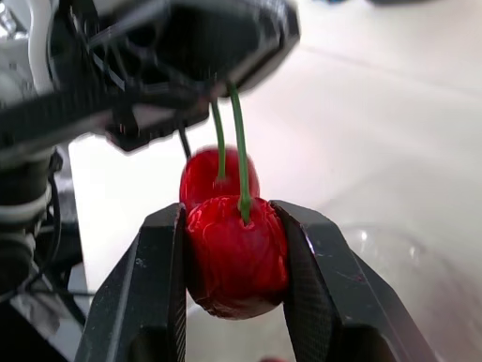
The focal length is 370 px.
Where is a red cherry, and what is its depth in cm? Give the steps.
Position in the image: (237, 277)
Edge pixels: (237, 196), (237, 319)
Size in the image = 319 - 196 = 123 px
Actual size ≈ 2.7 cm
Depth = focal length · actual size / size in the image = 370 · 2.7 / 123 = 8.1 cm
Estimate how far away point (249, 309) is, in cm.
7.7
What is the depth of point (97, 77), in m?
0.112
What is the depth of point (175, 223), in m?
0.077
